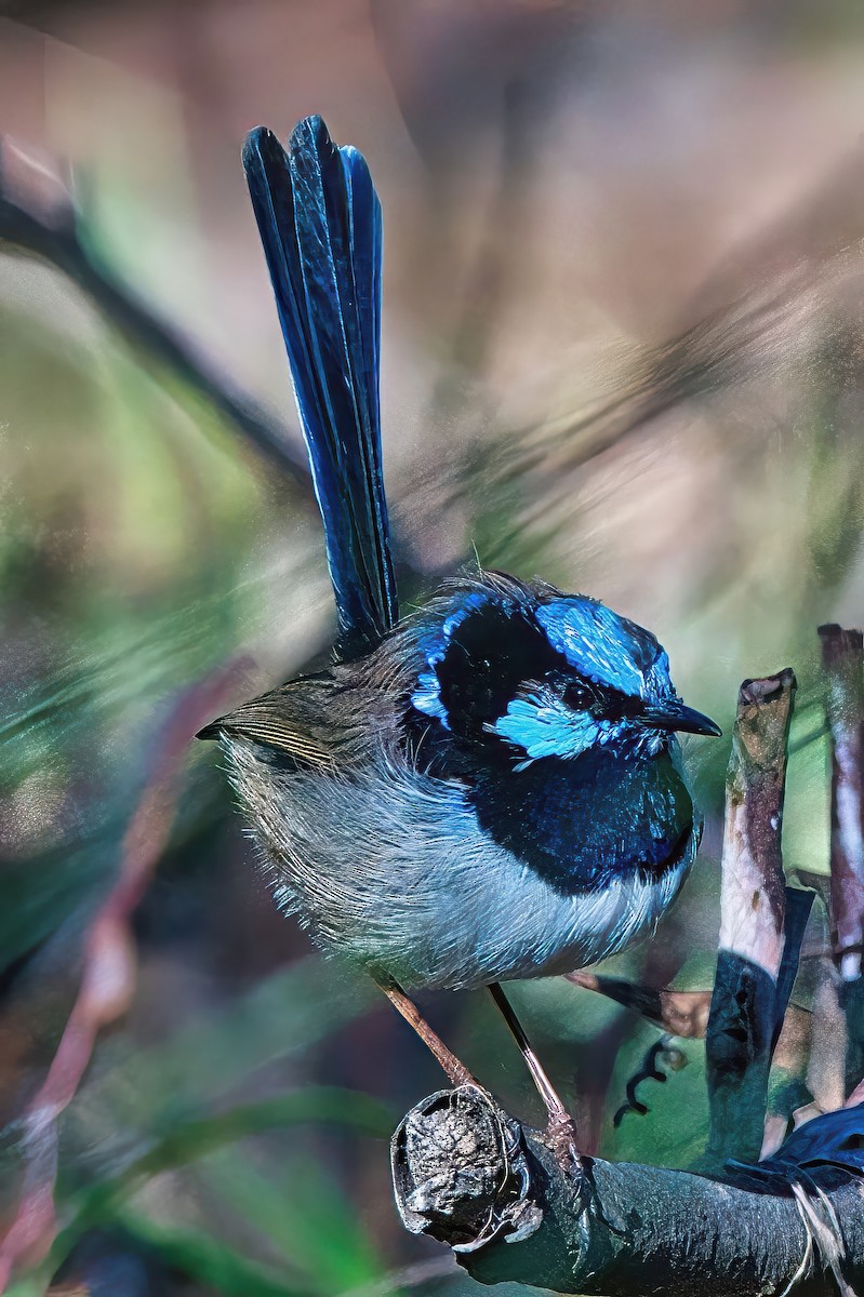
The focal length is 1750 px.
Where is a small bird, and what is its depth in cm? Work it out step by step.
Location: (449, 700)
Opposite edges: (270, 132), (573, 1152)
Size in the image = √((573 − 270)² + (1152 − 132)²) = 1064 px
Physical size ≈ 11.6 cm
Depth = focal length × physical size ÷ size in the image = 1750 × 11.6 ÷ 1064 = 19.1 cm
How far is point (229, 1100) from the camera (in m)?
0.193
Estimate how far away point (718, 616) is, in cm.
20.9
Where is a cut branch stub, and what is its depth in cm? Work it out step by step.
Location: (748, 922)
Opposite edges: (733, 1155), (768, 677)
Size in the image = √((768 − 733)² + (1155 − 677)²) = 479 px
Physical size ≈ 5.7 cm
Depth = focal length × physical size ÷ size in the image = 1750 × 5.7 ÷ 479 = 20.8 cm
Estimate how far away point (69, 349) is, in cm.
19.9
